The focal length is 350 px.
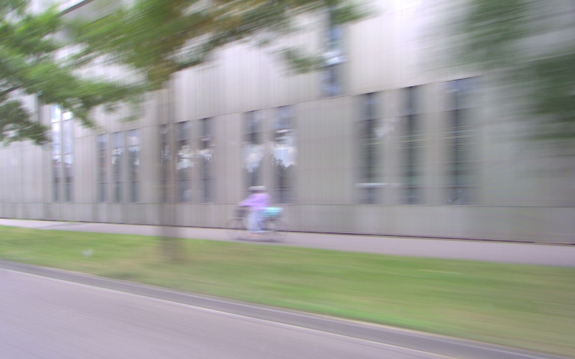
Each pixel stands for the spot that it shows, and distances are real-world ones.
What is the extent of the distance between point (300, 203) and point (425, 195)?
437cm

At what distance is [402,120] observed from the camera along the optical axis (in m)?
12.0

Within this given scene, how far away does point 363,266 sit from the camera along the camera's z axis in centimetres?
781

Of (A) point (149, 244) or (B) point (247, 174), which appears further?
(B) point (247, 174)

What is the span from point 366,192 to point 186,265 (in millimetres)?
7171

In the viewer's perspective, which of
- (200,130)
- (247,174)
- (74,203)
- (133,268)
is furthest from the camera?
(74,203)

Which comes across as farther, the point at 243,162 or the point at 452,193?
the point at 243,162

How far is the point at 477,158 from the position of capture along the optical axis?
10.8m

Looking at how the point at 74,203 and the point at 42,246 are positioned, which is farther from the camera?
the point at 74,203

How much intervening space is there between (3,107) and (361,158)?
14.6m

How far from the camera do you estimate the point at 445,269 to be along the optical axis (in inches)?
286

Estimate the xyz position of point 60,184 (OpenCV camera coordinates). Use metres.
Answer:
(-14.00, 0.25, 21.06)

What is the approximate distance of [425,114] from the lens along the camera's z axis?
37.8 ft

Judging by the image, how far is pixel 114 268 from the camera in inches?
265

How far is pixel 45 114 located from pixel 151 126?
32.9 ft

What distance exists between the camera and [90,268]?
687 cm

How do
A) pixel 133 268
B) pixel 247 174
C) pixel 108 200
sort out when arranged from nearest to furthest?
pixel 133 268 → pixel 247 174 → pixel 108 200

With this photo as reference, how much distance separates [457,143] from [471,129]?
551 millimetres

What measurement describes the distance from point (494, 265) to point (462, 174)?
171 inches

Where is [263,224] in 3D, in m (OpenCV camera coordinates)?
(-0.77, 1.38, 11.23)

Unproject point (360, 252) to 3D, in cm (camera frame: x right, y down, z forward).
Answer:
(186, 180, 916)

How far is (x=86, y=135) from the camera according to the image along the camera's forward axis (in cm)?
1998

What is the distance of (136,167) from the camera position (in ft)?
59.8
